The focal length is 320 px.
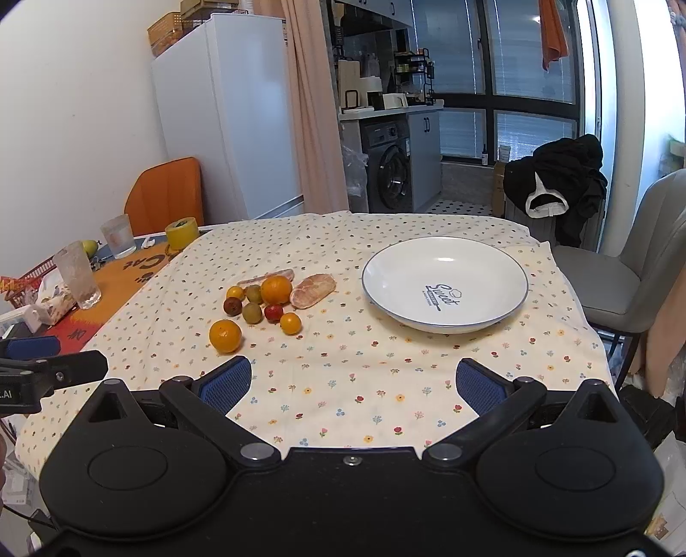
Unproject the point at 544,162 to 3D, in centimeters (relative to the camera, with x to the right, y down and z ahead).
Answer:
(76.4, -47.8, 104.2)

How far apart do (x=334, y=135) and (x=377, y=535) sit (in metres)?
1.541

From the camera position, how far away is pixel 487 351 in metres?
0.304

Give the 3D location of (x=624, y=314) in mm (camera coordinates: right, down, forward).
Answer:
(853, 100, 728)

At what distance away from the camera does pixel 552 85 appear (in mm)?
1890

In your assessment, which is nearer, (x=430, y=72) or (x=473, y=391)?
(x=473, y=391)

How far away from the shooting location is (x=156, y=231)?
1.233m

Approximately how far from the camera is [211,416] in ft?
0.219

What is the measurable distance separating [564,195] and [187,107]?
1557 mm

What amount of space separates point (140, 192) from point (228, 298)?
3.980 ft

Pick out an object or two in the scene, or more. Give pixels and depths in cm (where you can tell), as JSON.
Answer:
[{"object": "small orange fruit", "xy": [290, 323], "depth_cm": 37.3}, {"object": "empty white plate", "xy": [445, 284], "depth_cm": 42.5}, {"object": "grey chair", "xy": [634, 279]}]

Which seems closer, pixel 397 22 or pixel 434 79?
pixel 397 22

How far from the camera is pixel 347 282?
0.460 meters

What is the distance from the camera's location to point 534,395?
0.246 feet

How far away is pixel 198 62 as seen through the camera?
913 mm

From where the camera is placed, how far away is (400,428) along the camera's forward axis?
0.836 ft

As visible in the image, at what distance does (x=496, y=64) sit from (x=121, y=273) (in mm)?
2959
